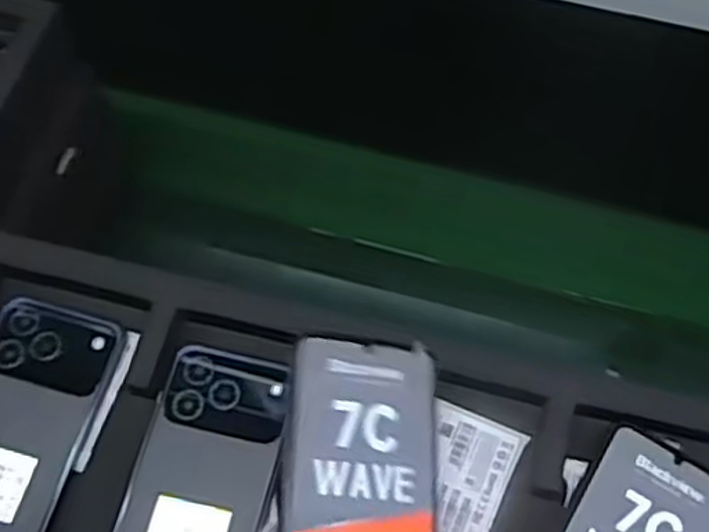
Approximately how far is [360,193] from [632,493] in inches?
21.02

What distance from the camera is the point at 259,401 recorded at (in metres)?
0.505

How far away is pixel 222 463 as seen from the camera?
49.7cm

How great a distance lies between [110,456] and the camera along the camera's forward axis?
50.7 centimetres

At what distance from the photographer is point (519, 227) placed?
3.098ft

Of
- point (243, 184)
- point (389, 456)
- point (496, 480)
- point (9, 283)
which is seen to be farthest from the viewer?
point (243, 184)

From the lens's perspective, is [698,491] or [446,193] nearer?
[698,491]

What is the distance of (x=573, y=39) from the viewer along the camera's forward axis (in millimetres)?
905

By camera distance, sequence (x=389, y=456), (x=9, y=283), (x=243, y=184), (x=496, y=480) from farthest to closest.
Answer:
1. (x=243, y=184)
2. (x=9, y=283)
3. (x=496, y=480)
4. (x=389, y=456)

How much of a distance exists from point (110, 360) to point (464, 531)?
0.223 meters

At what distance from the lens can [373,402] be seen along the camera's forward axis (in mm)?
447

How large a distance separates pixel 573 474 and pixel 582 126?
0.525m

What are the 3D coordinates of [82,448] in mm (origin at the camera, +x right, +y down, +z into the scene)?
(-151, 102, 503)

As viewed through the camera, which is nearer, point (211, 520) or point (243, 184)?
point (211, 520)

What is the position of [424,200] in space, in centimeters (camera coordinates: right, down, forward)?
(7.5, -7.0, 94.6)

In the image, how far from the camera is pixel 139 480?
19.30 inches

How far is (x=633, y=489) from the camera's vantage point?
46.8 centimetres

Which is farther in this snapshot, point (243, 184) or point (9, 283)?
point (243, 184)

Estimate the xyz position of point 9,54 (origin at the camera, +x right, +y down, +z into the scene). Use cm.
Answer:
(-24.3, -14.9, 63.7)

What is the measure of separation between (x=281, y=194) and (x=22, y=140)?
32.3 cm

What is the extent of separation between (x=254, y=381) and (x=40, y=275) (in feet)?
0.508

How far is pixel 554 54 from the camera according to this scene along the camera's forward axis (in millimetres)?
910

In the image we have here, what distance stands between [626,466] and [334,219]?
526mm
